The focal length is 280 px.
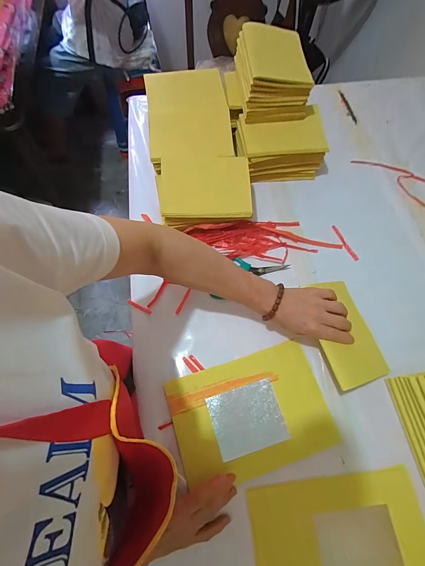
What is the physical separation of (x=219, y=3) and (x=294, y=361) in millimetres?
1425

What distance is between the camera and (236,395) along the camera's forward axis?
0.43 meters

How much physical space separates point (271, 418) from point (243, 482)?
9.3cm

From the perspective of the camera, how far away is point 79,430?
0.19m

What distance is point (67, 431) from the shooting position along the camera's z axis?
182 mm

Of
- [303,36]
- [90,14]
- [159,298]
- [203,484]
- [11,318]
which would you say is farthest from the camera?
[303,36]

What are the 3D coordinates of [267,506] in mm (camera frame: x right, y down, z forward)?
(75, 305, 378)

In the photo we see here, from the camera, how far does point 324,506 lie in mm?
378

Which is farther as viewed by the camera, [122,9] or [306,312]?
[122,9]

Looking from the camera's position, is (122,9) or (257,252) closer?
(257,252)

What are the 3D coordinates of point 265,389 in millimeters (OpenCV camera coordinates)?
(83, 168, 435)

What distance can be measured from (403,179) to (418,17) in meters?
1.50

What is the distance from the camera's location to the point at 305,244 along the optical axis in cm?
54.0

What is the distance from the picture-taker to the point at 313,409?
1.379 feet

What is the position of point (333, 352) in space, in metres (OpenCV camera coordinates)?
(0.173, 0.100, 0.398)

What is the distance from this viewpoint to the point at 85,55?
1203 millimetres

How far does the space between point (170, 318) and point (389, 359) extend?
1.245ft

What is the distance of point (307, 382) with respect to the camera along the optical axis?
0.44 meters

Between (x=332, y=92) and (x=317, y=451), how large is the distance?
2.634ft

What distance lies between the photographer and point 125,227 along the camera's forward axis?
0.31 metres

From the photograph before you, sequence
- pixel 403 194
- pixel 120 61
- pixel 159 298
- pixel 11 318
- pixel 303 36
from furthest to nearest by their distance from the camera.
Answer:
1. pixel 303 36
2. pixel 120 61
3. pixel 403 194
4. pixel 159 298
5. pixel 11 318

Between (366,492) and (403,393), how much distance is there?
147mm

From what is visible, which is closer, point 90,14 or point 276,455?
point 276,455
